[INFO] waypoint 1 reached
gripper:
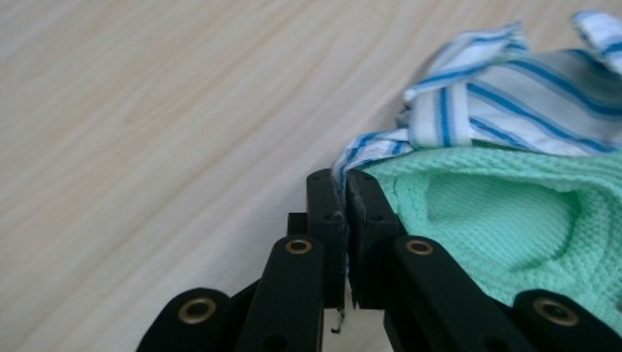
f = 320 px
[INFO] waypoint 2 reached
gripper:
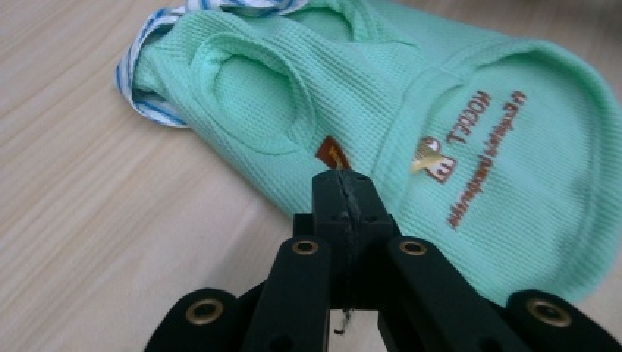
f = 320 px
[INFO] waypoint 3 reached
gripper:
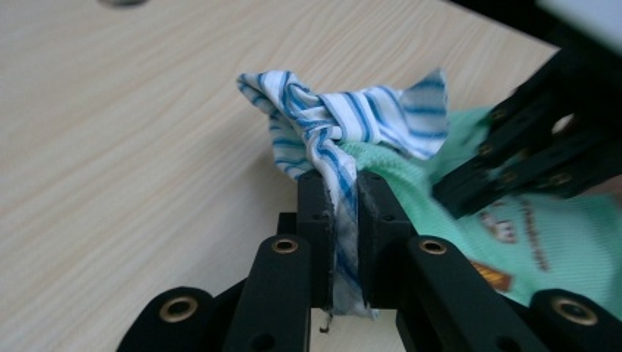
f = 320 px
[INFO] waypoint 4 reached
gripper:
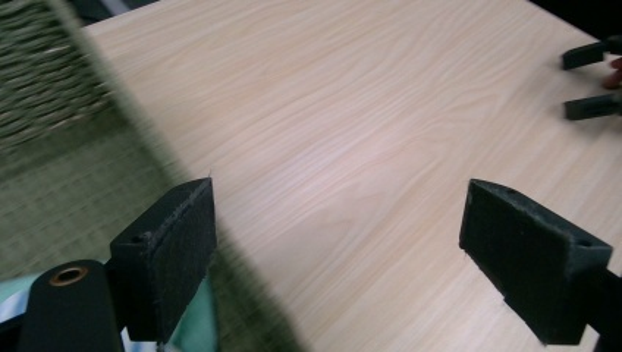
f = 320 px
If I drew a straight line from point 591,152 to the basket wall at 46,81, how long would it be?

About 51.8 centimetres

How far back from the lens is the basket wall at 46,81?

About 25.2 centimetres

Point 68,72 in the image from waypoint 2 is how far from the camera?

About 18.0 centimetres

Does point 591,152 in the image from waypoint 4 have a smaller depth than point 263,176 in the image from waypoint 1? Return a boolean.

False

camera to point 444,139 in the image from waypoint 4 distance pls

About 32.4 centimetres

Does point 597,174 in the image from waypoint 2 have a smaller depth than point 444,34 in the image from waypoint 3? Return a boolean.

True

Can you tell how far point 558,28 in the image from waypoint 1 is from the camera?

About 16.6 centimetres

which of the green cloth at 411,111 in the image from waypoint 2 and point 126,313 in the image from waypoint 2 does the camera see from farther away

The green cloth at 411,111 in the image from waypoint 2

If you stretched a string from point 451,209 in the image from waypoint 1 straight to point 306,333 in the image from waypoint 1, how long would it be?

About 8.8 centimetres

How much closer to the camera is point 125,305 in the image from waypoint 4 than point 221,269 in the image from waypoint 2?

7.8 centimetres

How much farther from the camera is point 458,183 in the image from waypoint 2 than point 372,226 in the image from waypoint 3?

8.2 centimetres

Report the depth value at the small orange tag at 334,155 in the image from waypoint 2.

About 15.3 centimetres

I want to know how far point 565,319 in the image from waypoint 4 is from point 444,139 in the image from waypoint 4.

About 28.1 centimetres

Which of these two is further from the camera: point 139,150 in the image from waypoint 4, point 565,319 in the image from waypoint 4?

Point 139,150 in the image from waypoint 4

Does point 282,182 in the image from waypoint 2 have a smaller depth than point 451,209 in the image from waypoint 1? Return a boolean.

False

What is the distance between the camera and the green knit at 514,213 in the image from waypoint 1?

About 11.5 centimetres

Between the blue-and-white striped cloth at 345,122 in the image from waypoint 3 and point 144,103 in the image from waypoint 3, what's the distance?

About 17.1 centimetres

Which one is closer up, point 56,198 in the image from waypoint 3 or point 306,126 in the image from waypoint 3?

Point 306,126 in the image from waypoint 3

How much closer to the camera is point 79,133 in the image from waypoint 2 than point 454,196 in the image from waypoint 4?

12.6 centimetres

